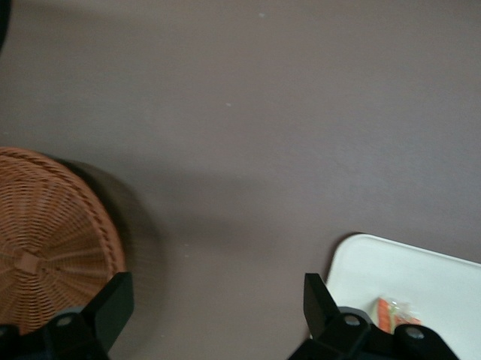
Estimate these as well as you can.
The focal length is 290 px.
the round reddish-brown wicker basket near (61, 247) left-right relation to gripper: left
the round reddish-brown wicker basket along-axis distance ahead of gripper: 20 centimeters
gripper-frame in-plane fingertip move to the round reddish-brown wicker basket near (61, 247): 22 centimeters to the left, then 6 centimeters down
